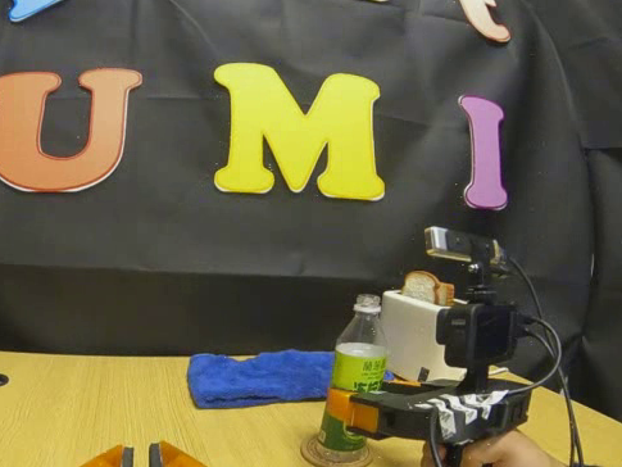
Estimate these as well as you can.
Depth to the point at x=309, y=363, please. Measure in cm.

Depth: 66 cm.

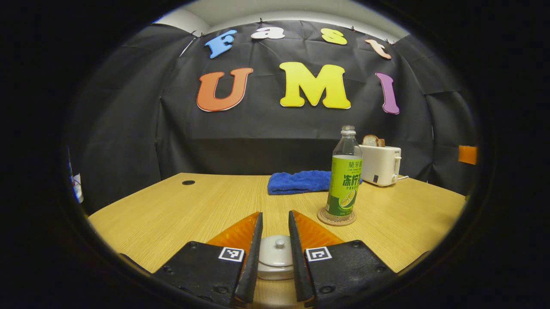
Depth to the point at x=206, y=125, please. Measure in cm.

Depth: 58 cm.

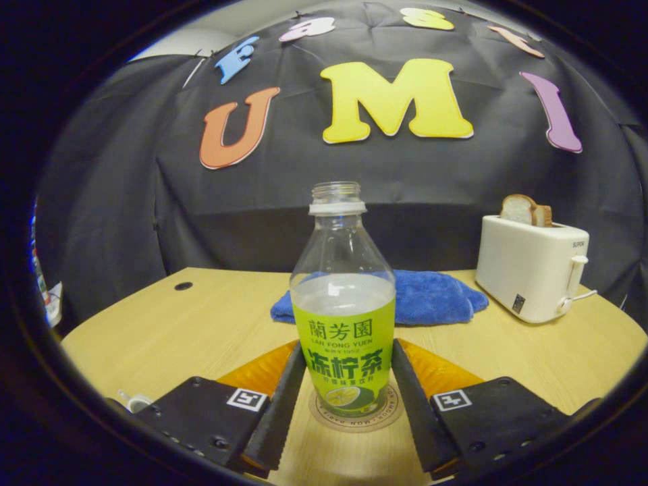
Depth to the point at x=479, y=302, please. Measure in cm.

Depth: 28 cm.

